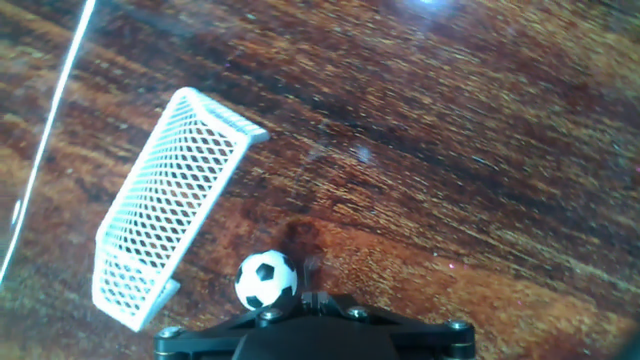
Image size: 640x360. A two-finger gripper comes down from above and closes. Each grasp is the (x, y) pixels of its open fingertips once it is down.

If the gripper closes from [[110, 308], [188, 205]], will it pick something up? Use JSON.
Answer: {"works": false, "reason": "finger_hits_object"}

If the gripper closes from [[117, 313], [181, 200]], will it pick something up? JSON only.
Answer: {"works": false, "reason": "finger_hits_object"}

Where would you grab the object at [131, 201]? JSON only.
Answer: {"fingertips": [[115, 117], [269, 191]]}

